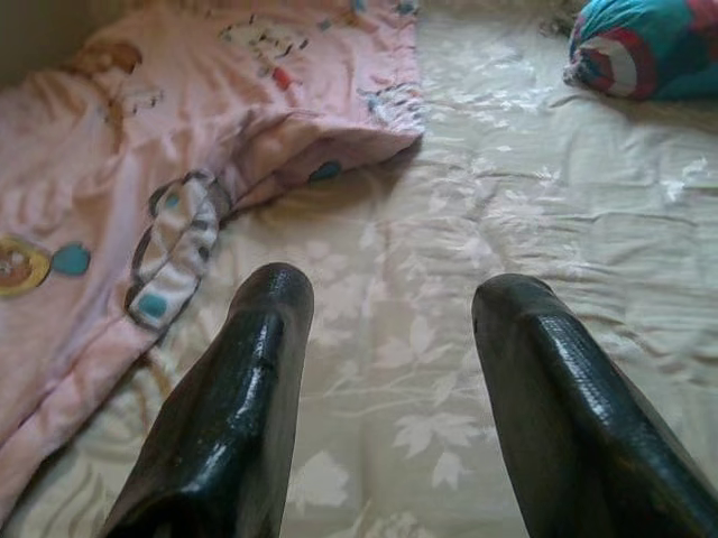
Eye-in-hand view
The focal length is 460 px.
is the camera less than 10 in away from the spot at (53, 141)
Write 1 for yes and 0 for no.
0
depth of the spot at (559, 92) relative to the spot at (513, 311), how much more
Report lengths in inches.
30.6 in
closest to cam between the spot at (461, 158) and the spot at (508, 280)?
The spot at (508, 280)
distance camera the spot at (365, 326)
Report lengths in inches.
18.5 in
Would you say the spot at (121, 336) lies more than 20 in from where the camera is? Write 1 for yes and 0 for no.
0
